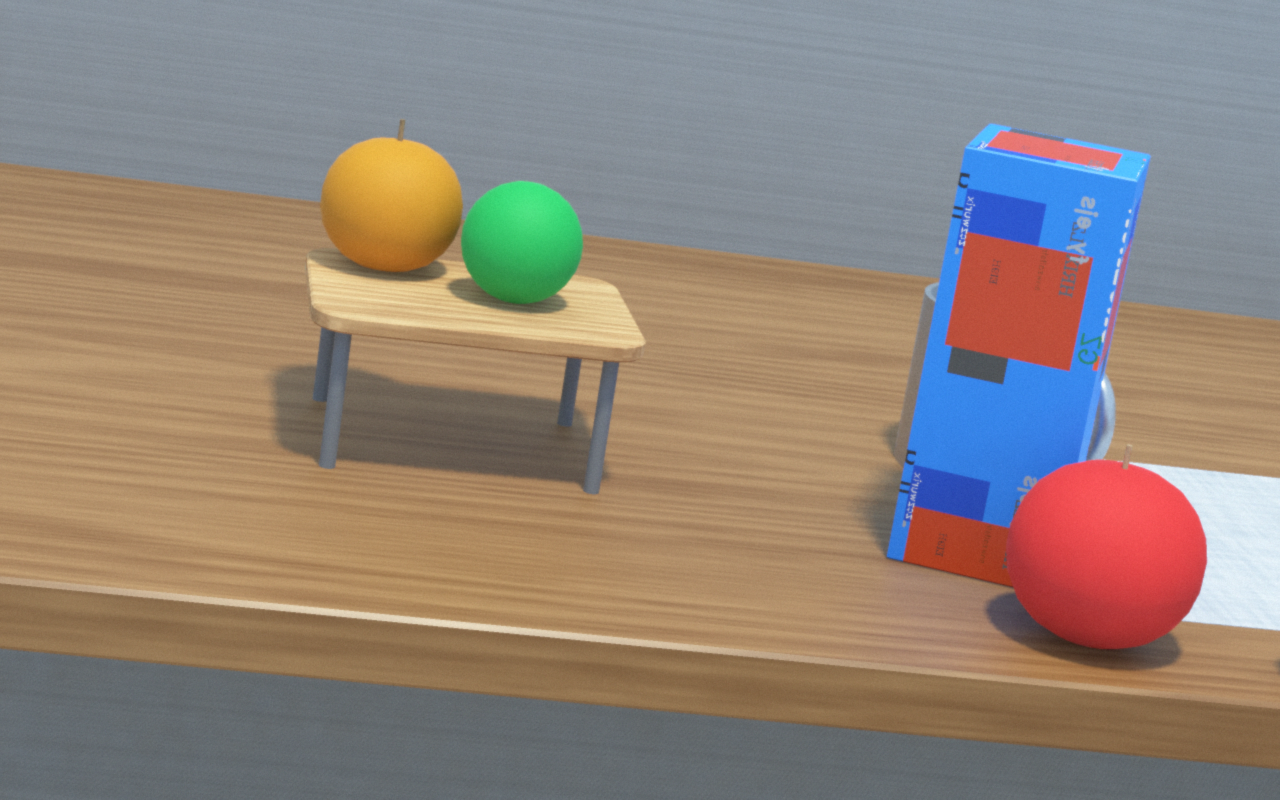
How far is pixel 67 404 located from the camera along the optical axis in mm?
1179

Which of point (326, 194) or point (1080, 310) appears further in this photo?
point (326, 194)

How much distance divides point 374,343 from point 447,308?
0.672ft

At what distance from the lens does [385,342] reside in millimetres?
1362

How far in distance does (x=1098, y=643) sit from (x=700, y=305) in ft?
1.765

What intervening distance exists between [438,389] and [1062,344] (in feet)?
1.128

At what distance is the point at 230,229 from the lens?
5.085 ft

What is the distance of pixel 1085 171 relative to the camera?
3.552 feet

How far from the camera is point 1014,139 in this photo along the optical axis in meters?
1.131

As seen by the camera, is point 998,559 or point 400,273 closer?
point 998,559

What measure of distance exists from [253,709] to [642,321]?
461 mm

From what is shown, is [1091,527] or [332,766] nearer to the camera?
[1091,527]

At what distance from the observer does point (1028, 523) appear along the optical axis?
1.059 metres

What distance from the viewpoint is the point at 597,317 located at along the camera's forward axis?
1186 mm

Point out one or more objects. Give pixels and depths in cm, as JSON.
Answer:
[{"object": "ball", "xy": [521, 242], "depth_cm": 115.4}]

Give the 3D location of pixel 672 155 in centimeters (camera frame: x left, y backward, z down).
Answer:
(-2.1, -167.7, -16.1)

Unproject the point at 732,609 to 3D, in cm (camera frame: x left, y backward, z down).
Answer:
(-3.8, -105.5, 8.7)

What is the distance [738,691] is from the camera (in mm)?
1017
